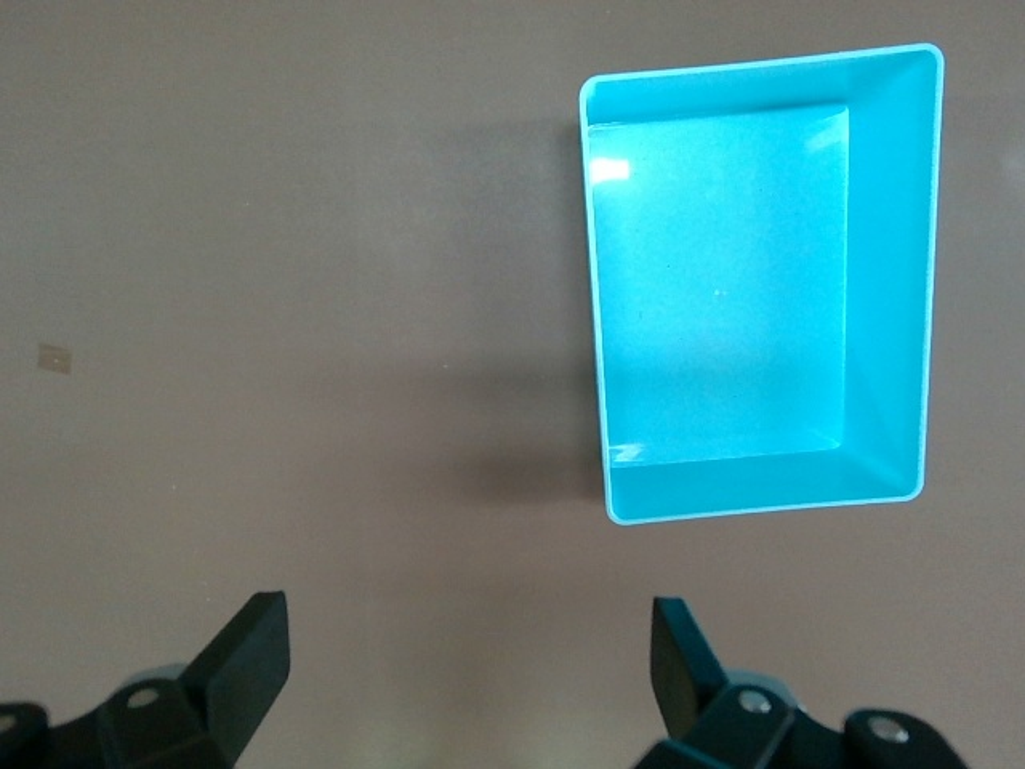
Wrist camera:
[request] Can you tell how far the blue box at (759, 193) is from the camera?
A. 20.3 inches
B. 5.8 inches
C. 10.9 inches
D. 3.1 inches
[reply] A.
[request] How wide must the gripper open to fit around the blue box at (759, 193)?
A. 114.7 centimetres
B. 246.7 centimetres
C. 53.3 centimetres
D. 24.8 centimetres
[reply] D.
